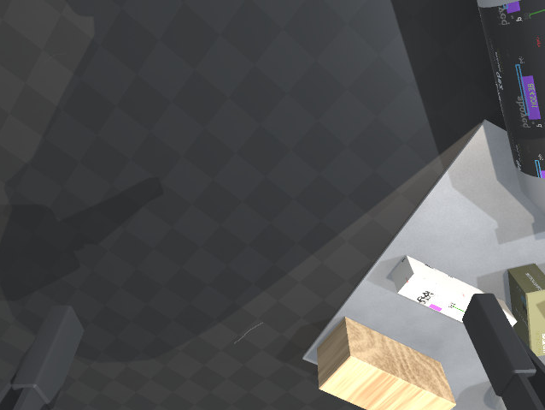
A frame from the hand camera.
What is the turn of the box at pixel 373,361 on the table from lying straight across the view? 29°
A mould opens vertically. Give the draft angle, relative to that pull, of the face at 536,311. 90°
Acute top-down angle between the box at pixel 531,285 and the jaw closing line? 72°
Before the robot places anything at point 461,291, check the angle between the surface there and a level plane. 89°
